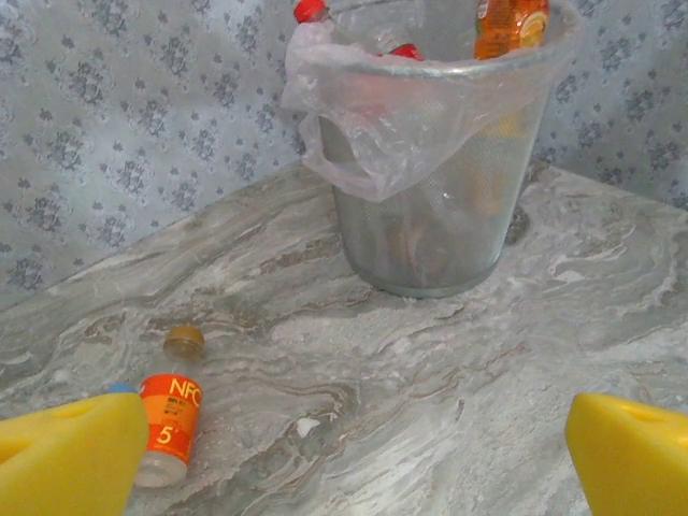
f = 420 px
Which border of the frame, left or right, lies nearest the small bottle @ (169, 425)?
left

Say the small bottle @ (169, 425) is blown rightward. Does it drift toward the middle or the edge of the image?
the middle

